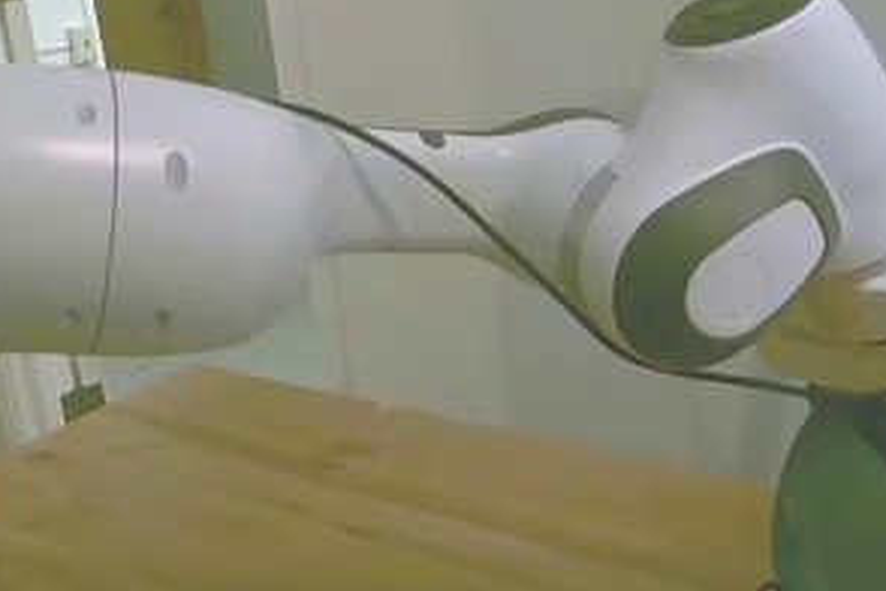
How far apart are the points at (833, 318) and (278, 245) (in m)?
0.29
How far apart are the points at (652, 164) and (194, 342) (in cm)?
21.1
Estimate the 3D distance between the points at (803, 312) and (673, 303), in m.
0.13
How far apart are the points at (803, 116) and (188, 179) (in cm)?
26.6
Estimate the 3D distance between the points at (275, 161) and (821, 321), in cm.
30.1
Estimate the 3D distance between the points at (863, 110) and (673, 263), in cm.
11.1
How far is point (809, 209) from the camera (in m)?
0.50
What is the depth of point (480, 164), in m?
0.59
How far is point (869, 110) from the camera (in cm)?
51.0
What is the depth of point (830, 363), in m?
0.65
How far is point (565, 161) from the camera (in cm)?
56.6
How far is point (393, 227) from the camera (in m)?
0.57
